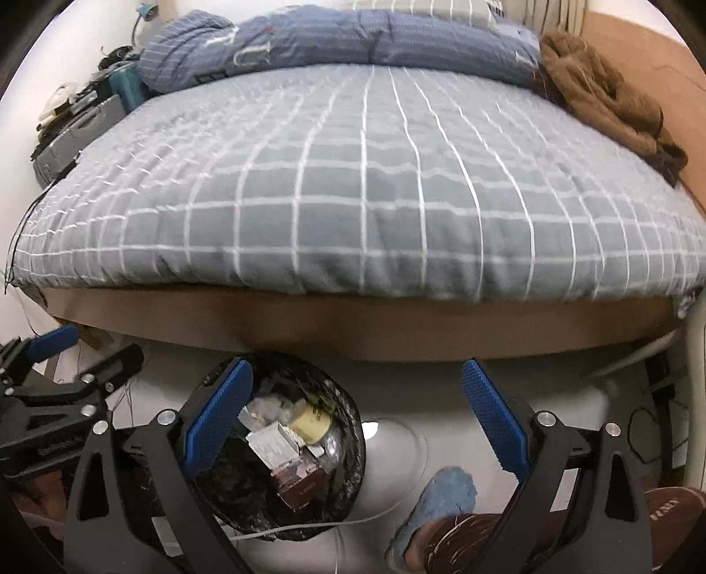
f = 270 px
the bin seen at (340, 499) or the white box seen at (274, 444) nearer camera: The bin
point (178, 156) minus point (536, 275) depth: 5.7 cm
distance between the white box seen at (274, 444) and point (178, 156): 48.9 cm
which farther point (451, 88) or point (263, 123): Point (451, 88)
point (172, 263) depth from viewpoint: 19.8 cm
depth to point (513, 297): 20.7 cm
sensor-to-point (341, 302) distance: 25.8 cm
distance point (172, 263) to the bin seen at (340, 499): 32.5 cm
